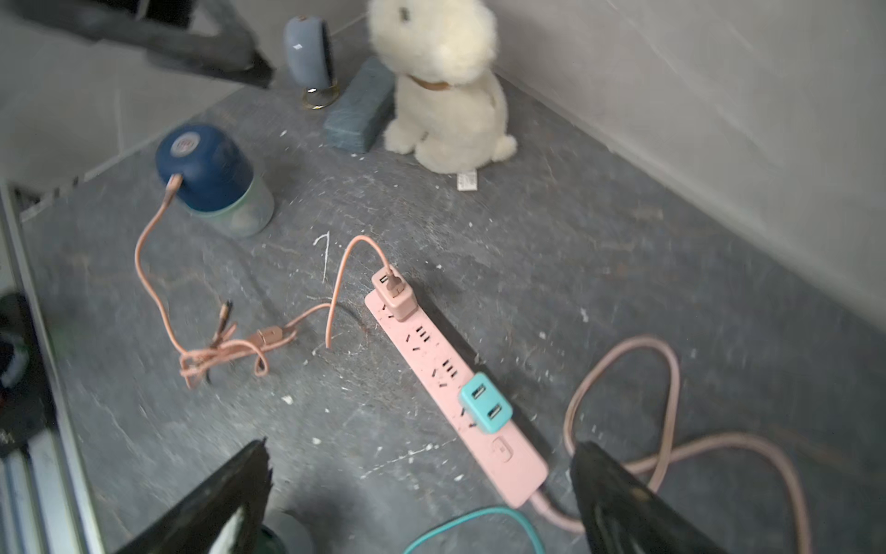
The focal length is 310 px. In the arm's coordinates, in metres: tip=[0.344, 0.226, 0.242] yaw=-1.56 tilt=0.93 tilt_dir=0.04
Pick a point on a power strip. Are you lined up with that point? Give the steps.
Power strip: pixel (505, 454)
Going straight down, the gripper lands at: (434, 449)
Offset right in the picture ≈ 0.063 m
Offset up in the picture ≈ -0.003 m
Picture right, in the arm's axes = (cos(yaw), sin(yaw)) = (cos(-1.56), sin(-1.56)) = (0.011, -1.000)
Picture up, in the arm's axes = (-sin(yaw), cos(yaw)) = (1.000, 0.011)
Move = offset right × picture right + offset up × picture up = 0.063 × (0.011, -1.000) + (-0.003) × (1.000, 0.011) = (-0.002, -0.063) m
New position = tip + move = (0.344, 0.226) + (-0.002, -0.063) = (0.342, 0.163) m
Length of the move = √((-0.002)² + (-0.063)²) = 0.063 m
Lined up (within 0.02 m)? 0.063 ≥ 0.02, so no
